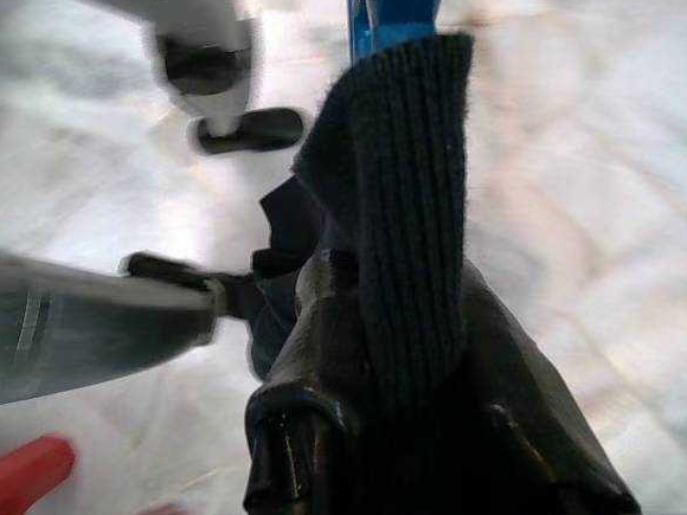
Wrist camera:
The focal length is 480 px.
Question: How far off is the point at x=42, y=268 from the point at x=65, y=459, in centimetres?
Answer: 60.8

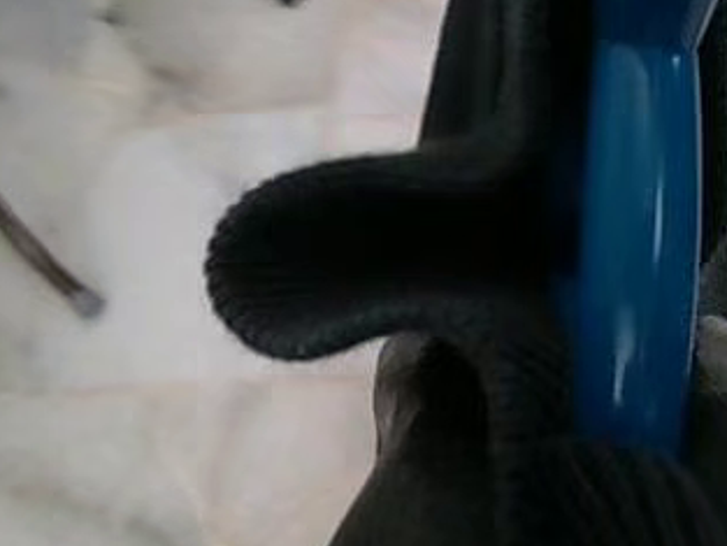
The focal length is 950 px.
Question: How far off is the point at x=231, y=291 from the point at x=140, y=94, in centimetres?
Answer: 101.0

